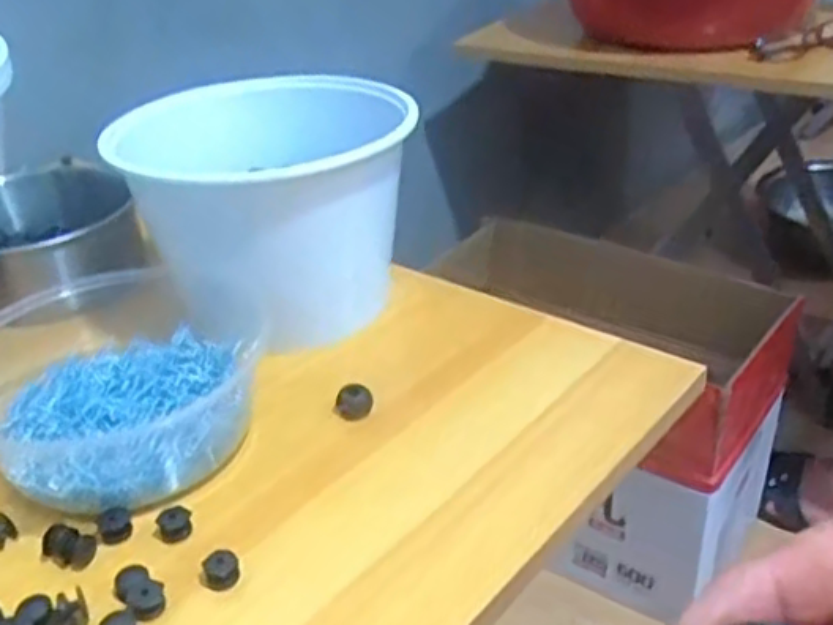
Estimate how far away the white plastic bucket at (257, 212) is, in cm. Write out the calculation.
Endpoints: (101, 131), (413, 131)
Real size ≈ 18.2 cm
Size in the image = 413 - 101 = 312 px
Focal length ≈ 890 px
Depth = focal length × real size / size in the image = 890 × 18.2 / 312 = 51.9 cm
